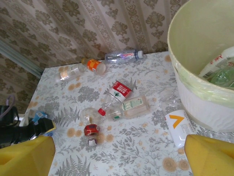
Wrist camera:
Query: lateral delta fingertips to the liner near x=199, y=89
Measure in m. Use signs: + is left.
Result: -0.133
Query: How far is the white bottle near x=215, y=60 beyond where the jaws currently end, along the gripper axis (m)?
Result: 0.308
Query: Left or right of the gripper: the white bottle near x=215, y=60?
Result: right
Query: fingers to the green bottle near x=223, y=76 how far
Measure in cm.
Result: 36.4
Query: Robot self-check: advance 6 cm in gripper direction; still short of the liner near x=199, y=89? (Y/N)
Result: Y
